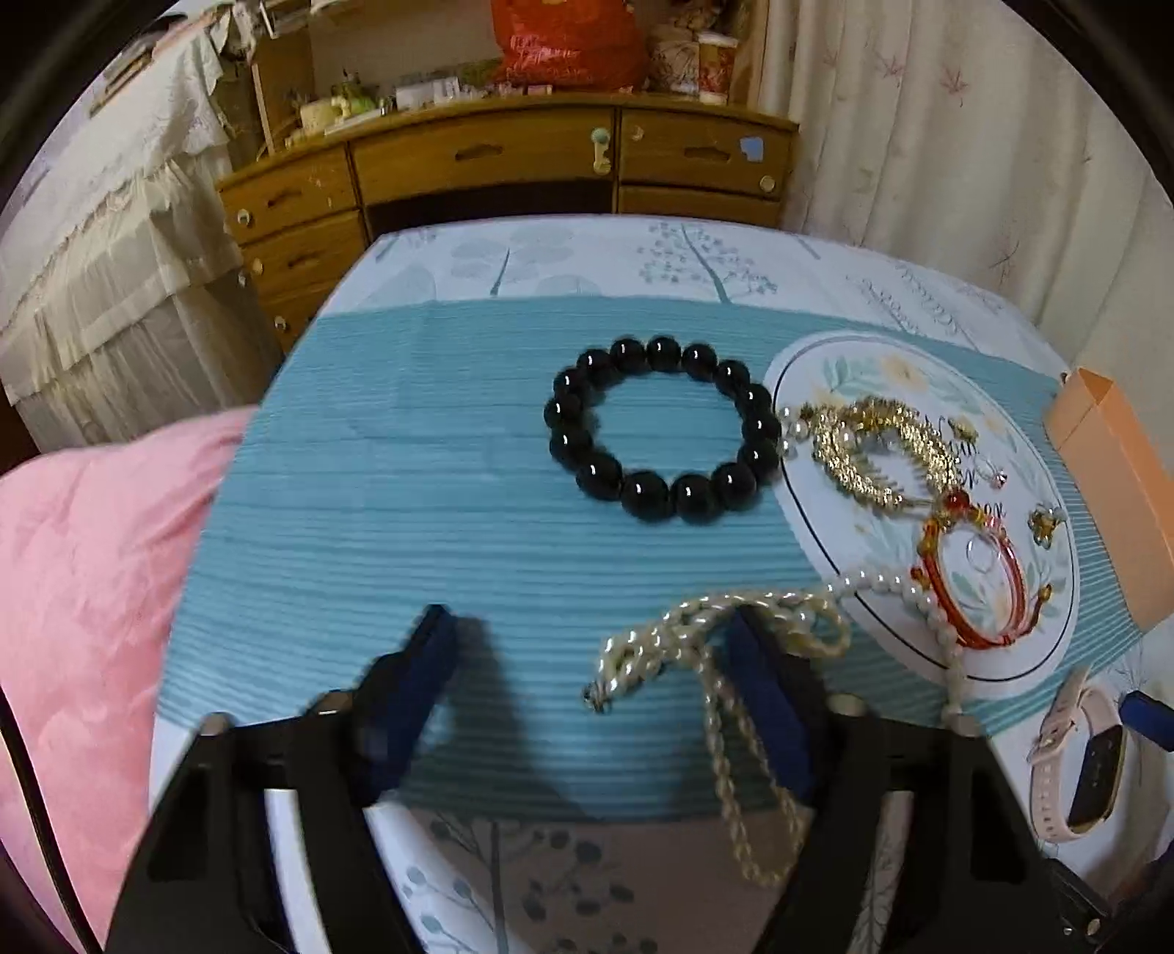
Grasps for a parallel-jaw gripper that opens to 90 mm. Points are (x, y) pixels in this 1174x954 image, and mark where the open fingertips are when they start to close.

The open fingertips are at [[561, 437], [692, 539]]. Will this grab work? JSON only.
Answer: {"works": false, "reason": "finger_hits_object"}

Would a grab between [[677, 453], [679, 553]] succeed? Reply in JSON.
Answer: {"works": true}

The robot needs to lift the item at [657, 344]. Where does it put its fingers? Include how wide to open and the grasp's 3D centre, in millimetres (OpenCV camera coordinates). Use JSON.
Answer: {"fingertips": [[710, 432], [802, 452]], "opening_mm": 37, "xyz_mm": [64, -21, 159]}

